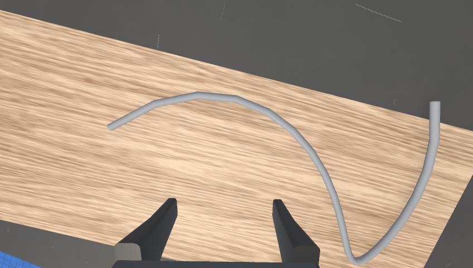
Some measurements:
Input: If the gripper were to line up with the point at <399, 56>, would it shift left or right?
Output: right
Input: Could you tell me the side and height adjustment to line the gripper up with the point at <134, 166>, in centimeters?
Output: 9.1 cm left; 1.5 cm up
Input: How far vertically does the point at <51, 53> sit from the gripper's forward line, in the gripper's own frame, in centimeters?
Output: 11.9 cm up
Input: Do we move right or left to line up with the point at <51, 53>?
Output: left
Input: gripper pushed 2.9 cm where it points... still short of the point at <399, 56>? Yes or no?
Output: yes
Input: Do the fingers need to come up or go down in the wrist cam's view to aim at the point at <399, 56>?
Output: up
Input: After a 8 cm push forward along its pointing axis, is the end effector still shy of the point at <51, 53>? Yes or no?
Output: no
